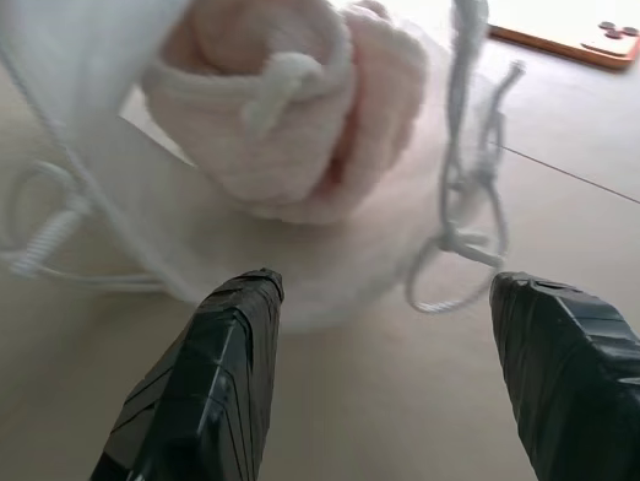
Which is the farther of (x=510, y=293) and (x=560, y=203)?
(x=560, y=203)

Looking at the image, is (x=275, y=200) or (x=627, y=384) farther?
(x=275, y=200)

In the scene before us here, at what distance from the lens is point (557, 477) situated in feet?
0.222

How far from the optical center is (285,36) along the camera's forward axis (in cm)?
14.9

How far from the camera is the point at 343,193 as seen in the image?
18.1cm

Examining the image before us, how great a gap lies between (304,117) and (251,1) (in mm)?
39

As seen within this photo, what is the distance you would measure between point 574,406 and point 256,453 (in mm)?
46

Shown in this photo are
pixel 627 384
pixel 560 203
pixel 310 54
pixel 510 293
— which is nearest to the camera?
pixel 627 384

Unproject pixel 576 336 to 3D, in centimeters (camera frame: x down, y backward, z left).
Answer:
(1.4, -6.7, -3.6)

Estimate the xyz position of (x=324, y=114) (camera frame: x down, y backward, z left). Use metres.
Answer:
(-0.039, -0.152, -0.002)

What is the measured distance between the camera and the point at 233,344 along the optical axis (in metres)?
0.068

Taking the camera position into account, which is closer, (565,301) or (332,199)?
(565,301)

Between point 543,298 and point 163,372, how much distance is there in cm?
5.8

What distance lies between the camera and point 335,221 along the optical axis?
20.1cm

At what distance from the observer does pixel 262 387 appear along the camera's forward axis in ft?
0.257

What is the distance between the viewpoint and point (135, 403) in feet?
0.203

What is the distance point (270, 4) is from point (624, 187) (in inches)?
8.19

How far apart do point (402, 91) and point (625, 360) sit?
11.9cm

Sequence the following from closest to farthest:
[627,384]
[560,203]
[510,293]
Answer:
[627,384] → [510,293] → [560,203]

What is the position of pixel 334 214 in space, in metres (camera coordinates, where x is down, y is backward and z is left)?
(-0.010, -0.187, -0.006)

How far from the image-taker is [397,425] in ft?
0.428

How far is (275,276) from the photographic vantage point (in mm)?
103

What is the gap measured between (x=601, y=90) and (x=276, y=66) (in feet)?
1.038
